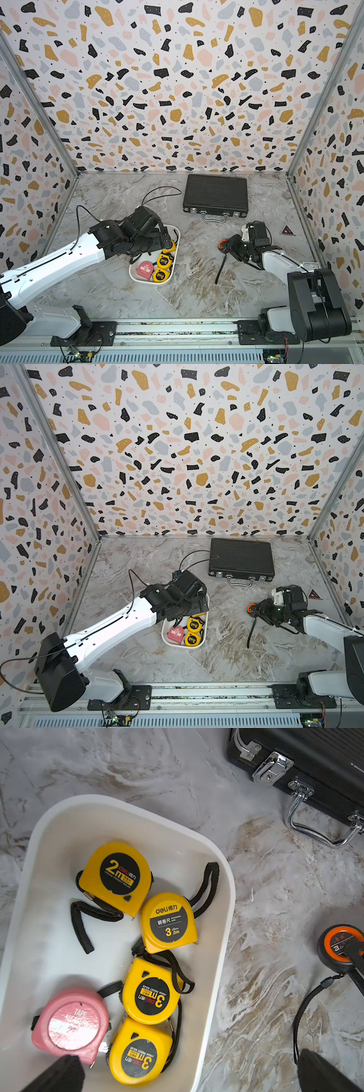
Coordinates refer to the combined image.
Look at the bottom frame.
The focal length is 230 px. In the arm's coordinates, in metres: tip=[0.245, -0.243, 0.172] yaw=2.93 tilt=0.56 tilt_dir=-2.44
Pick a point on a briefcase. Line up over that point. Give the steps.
Briefcase: at (360, 772)
Going straight down, the gripper lands at: (141, 988)
Offset right in the image ≈ 0.240 m
Offset up in the image ≈ 0.217 m
Image right, in the arm's axes = (cos(yaw), sin(yaw)) = (cos(2.93), sin(2.93)) = (-0.978, 0.210)
Image up, in the arm's axes = (-sin(yaw), cos(yaw)) = (-0.210, -0.978)
Move = offset right × image right + offset up × image up = 0.240 × (-0.978, 0.210) + 0.217 × (-0.210, -0.978) = (-0.280, -0.162) m
New position = tip + move = (0.245, -0.243) + (-0.280, -0.162) = (-0.035, -0.405) m
Length of the move = √((-0.280)² + (-0.162)²) = 0.323 m
Lined up before moving (within 0.02 m)? 0.323 ≥ 0.02, so no
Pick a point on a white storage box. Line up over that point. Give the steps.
White storage box: at (39, 971)
Going straight down, the gripper lands at: (141, 988)
Offset right in the image ≈ -0.090 m
Offset up in the image ≈ 0.018 m
Image right, in the arm's axes = (cos(yaw), sin(yaw)) = (cos(2.93), sin(2.93)) = (-0.978, 0.210)
Image up, in the arm's axes = (-sin(yaw), cos(yaw)) = (-0.210, -0.978)
Move = offset right × image right + offset up × image up = -0.090 × (-0.978, 0.210) + 0.018 × (-0.210, -0.978) = (0.084, -0.037) m
New position = tip + move = (0.245, -0.243) + (0.084, -0.037) = (0.329, -0.280) m
Length of the move = √(0.084² + (-0.037)²) = 0.092 m
Lined up before moving (within 0.02 m)? 0.092 ≥ 0.02, so no
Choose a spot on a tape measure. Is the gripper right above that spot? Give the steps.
Tape measure: at (335, 941)
Going straight down, the gripper lands at: (141, 988)
Offset right in the image ≈ 0.259 m
Offset up in the image ≈ 0.037 m
Image right, in the arm's axes = (cos(yaw), sin(yaw)) = (cos(2.93), sin(2.93)) = (-0.978, 0.210)
Image up, in the arm's axes = (-sin(yaw), cos(yaw)) = (-0.210, -0.978)
Move = offset right × image right + offset up × image up = 0.259 × (-0.978, 0.210) + 0.037 × (-0.210, -0.978) = (-0.261, 0.018) m
New position = tip + move = (0.245, -0.243) + (-0.261, 0.018) = (-0.016, -0.225) m
Length of the move = √((-0.261)² + 0.018²) = 0.262 m
Lined up (within 0.02 m)? 0.262 ≥ 0.02, so no
